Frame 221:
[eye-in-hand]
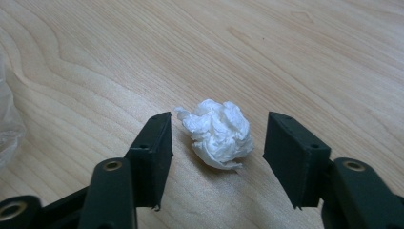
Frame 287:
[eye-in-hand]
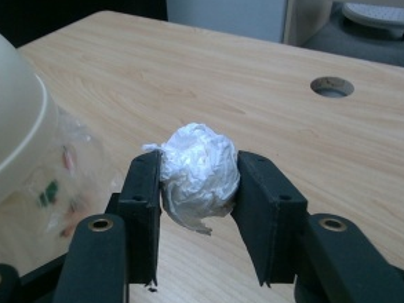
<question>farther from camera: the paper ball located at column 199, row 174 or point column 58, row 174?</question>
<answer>Point column 58, row 174</answer>
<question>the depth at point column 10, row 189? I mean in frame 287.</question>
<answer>About 12.9 cm</answer>
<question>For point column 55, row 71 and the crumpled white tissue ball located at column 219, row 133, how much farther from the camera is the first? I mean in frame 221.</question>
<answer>About 4.5 cm</answer>
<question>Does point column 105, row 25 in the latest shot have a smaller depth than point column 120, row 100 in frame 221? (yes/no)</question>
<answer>No</answer>
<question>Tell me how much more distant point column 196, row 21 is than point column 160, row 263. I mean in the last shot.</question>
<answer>About 139.4 cm</answer>
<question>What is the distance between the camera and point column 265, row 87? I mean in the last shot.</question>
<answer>About 39.8 cm</answer>
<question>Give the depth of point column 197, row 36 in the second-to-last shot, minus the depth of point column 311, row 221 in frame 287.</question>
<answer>9.1 cm</answer>
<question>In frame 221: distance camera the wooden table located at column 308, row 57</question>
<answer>About 15.8 cm</answer>
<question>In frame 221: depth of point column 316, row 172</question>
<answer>About 6.8 cm</answer>
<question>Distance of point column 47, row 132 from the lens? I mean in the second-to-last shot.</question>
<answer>About 12.2 cm</answer>
